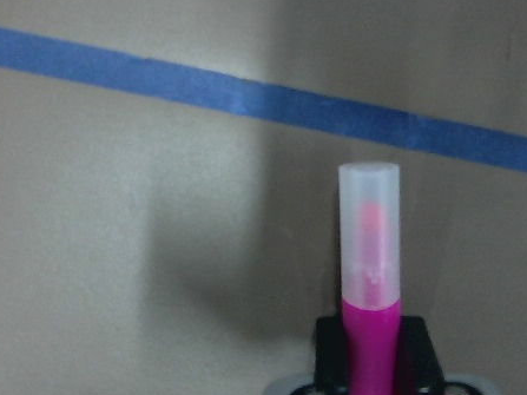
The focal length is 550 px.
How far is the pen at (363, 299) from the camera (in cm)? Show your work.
Real size ~ 1.5 cm
Opposite edges: (342, 299), (398, 299)
Size in the image = 398 - 342 = 56 px
Depth = focal length * real size / size in the image = 550 * 1.5 / 56 = 14.7 cm
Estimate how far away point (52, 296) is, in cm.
15.0
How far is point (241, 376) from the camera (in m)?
0.158
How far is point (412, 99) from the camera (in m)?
0.152
